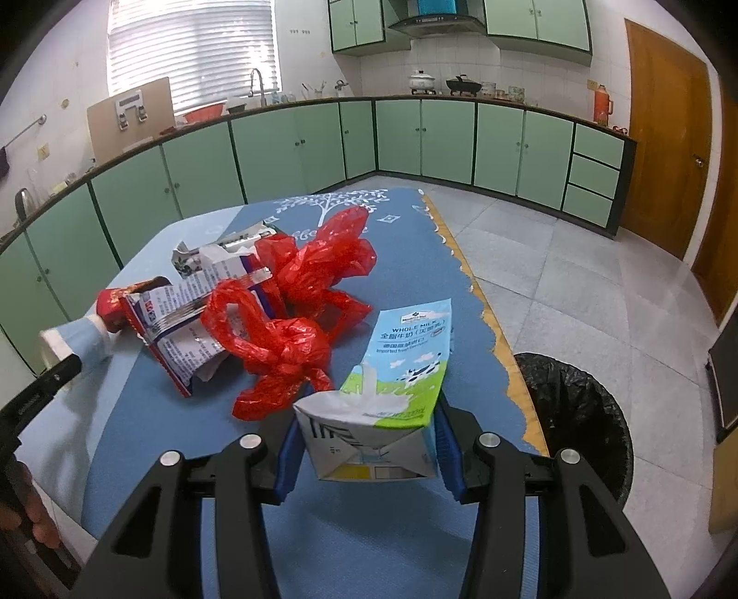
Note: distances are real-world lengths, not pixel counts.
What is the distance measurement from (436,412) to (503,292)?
1.10 m

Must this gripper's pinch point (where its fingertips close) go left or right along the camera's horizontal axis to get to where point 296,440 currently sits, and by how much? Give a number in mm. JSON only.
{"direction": "left", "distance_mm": 25}

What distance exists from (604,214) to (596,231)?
15.1cm

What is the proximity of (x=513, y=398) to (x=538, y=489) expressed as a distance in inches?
4.78

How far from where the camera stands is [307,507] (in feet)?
0.41

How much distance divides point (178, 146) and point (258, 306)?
1.61 m

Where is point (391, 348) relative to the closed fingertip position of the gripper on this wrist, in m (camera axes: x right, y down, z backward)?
(0.009, -0.020, -0.007)

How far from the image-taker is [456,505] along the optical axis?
120mm

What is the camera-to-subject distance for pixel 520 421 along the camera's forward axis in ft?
0.51

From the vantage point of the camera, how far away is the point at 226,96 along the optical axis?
148.2 centimetres

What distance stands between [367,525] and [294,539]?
0.04 metres

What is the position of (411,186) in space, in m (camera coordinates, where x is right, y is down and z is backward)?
(0.341, -1.043, -2.145)

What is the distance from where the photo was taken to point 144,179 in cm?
99.4

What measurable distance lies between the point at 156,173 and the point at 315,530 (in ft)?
5.48

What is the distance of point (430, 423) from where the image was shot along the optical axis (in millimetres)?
87

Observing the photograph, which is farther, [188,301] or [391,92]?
[391,92]

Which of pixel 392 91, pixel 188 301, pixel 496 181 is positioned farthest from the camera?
pixel 392 91

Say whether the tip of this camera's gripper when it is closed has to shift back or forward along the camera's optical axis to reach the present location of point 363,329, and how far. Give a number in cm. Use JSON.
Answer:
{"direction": "forward", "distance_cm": 9.3}

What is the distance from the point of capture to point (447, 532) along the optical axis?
10.9 cm

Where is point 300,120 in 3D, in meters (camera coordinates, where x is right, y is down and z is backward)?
(-0.480, -1.348, -1.590)

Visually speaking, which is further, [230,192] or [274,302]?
[230,192]

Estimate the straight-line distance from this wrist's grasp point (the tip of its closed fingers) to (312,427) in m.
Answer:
0.05

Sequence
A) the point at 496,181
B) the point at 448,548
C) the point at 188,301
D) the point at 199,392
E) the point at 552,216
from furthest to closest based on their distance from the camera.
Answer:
the point at 496,181, the point at 552,216, the point at 199,392, the point at 188,301, the point at 448,548

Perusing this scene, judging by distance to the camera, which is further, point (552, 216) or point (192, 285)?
point (552, 216)

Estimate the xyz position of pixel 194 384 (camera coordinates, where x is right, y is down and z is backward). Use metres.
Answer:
(-0.136, 0.055, -0.186)

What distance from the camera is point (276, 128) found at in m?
1.49

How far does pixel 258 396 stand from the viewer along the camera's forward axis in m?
0.15
